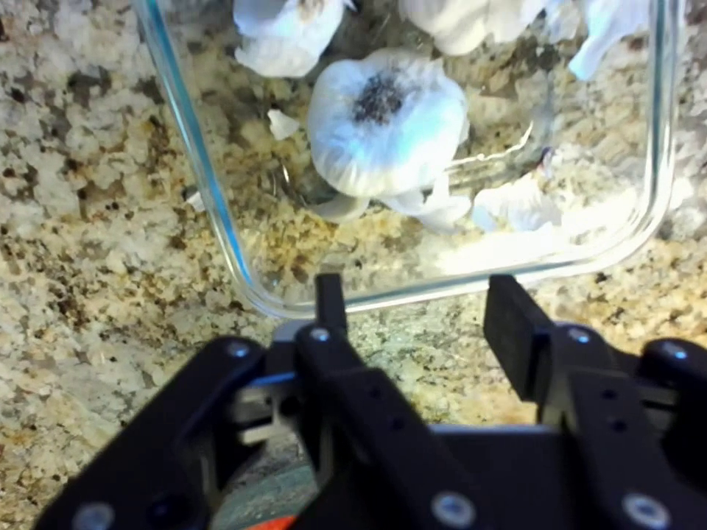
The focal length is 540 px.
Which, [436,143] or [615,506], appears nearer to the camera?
[615,506]

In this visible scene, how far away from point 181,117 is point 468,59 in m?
0.130

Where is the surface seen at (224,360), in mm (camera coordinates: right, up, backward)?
(-27, -20, -112)

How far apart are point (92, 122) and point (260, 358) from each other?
0.615 ft

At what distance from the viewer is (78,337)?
30.4cm

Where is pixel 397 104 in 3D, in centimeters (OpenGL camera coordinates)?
(1.5, 5.7, -19.3)

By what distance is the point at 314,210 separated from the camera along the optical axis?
0.265 m

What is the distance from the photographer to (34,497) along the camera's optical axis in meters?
0.366

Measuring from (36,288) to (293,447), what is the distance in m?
0.178

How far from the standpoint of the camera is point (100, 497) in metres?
0.077

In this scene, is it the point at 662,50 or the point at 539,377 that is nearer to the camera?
the point at 539,377

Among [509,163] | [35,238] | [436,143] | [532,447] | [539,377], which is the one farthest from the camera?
[35,238]

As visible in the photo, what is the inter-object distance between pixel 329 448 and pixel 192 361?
1.33 inches

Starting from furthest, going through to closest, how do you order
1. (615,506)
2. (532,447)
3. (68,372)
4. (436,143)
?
(68,372) → (436,143) → (532,447) → (615,506)

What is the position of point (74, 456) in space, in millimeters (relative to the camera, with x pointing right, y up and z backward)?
(-185, -127, -347)

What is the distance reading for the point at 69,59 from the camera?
0.770ft

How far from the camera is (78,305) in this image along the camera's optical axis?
0.964 ft

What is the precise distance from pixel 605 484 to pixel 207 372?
72mm

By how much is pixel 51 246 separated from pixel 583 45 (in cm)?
27.1

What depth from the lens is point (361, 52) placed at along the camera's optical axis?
0.233m

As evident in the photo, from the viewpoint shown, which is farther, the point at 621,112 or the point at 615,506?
the point at 621,112

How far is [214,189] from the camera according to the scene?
261 millimetres

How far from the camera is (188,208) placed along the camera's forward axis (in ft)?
0.875
